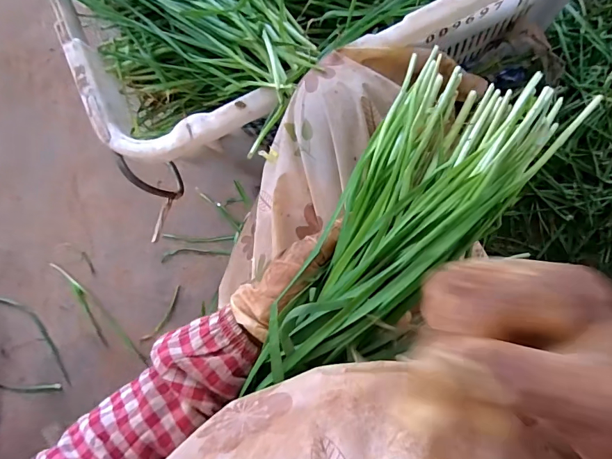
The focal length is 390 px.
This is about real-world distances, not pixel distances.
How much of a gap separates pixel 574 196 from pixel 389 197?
1.646ft

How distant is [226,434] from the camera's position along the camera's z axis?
22.8 centimetres

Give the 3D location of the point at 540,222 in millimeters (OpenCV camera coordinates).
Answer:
(413, -13, 643)

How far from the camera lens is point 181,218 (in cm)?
83.2

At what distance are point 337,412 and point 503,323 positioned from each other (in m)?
0.110

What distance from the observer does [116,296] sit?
83.0 cm

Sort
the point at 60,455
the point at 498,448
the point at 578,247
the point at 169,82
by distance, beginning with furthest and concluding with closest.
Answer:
1. the point at 578,247
2. the point at 169,82
3. the point at 60,455
4. the point at 498,448

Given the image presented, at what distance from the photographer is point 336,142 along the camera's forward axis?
0.331 meters

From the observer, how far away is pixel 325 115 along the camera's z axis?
0.332m

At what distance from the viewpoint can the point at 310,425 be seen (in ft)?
0.648

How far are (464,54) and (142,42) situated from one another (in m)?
0.414

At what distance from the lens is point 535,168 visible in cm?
27.4

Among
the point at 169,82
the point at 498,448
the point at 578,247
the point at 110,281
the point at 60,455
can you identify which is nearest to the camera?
the point at 498,448

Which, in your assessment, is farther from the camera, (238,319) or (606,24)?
(606,24)

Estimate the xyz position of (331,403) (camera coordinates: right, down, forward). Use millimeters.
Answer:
(14, 95, 210)

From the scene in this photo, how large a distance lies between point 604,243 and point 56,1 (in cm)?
86.6

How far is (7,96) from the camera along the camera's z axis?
94.5 centimetres

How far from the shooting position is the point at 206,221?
0.832 metres

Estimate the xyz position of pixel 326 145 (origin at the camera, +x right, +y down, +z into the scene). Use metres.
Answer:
(0.019, -0.073, 0.337)

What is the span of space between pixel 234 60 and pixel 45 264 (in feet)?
2.364

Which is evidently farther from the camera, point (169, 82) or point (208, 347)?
point (169, 82)

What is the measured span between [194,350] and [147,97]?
0.350m

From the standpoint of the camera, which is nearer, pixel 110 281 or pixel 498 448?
pixel 498 448
